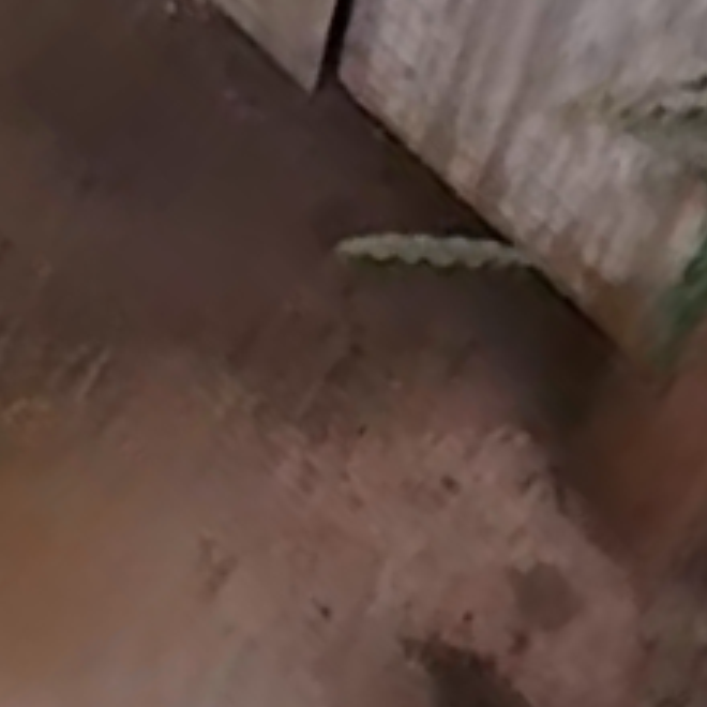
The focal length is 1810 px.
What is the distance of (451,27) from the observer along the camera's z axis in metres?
1.100

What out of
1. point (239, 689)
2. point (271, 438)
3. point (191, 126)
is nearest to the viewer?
point (239, 689)

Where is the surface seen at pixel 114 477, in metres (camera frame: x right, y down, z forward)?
(-0.135, 0.070, 1.014)

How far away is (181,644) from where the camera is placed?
939mm

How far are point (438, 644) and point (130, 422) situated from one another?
0.226 m

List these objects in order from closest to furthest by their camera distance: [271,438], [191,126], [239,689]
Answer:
[239,689], [271,438], [191,126]

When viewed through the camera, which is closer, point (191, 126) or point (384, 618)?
point (384, 618)

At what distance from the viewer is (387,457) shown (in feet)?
3.371

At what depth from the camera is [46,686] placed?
0.921 m

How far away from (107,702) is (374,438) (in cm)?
22.3

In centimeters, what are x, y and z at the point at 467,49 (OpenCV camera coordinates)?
(6.9, -18.4, 109.7)

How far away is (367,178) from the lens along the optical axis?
1161 millimetres

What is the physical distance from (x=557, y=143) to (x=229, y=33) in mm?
282

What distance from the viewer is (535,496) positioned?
1.012 meters

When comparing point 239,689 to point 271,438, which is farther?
point 271,438

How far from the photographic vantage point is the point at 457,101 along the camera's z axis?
3.679 feet

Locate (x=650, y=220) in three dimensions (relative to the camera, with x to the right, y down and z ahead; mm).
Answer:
(167, -75, 1021)

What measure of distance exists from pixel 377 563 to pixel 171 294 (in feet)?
0.765

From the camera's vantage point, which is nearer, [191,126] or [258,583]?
[258,583]

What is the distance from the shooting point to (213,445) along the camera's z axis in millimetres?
1027

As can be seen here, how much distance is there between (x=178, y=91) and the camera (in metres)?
1.237

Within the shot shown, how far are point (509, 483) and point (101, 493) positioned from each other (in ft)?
0.750

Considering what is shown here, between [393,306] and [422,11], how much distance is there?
0.183 meters
